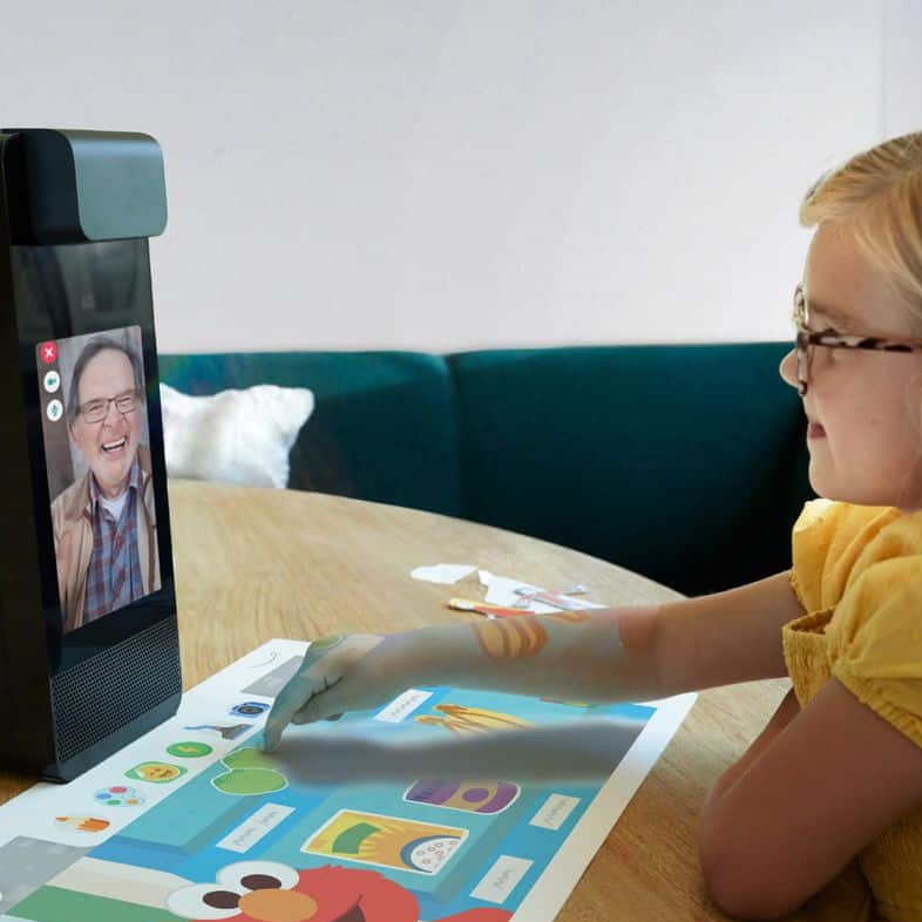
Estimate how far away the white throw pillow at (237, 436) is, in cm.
247.5
